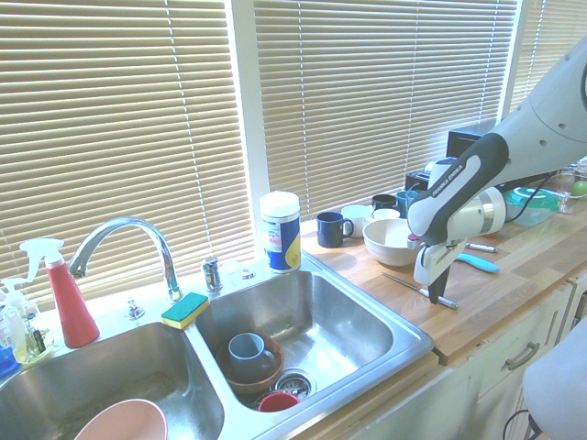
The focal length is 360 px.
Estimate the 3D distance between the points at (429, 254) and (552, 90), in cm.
39.3
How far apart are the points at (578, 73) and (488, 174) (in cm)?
15.4
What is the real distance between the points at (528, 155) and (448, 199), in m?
0.135
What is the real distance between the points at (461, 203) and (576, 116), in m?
0.188
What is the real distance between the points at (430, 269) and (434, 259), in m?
0.022
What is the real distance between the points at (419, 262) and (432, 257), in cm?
2.9
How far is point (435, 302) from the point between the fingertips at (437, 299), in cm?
3.6
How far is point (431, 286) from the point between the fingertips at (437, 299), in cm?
7.2
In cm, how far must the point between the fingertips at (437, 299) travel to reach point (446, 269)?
7.9
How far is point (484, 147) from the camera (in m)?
0.516
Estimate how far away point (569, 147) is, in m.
0.454
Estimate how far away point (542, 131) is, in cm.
46.1
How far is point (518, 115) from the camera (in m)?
0.491
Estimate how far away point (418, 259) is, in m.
0.768
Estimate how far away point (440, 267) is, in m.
0.799
